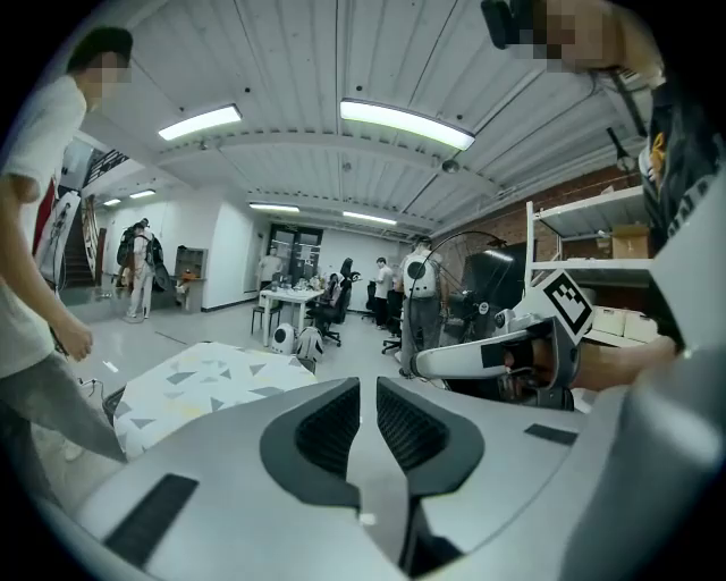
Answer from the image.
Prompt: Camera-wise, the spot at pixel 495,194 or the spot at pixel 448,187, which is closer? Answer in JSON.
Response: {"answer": "spot at pixel 495,194"}

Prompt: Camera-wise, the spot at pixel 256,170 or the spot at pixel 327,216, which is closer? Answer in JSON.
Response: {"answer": "spot at pixel 256,170"}

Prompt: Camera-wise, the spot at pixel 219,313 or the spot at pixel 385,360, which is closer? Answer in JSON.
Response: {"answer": "spot at pixel 385,360"}

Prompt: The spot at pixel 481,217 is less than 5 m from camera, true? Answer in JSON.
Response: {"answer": true}

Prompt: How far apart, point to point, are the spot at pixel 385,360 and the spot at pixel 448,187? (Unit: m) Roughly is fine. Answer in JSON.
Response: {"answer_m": 3.1}

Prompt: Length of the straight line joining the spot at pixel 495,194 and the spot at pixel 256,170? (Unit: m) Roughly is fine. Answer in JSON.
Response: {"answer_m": 4.3}

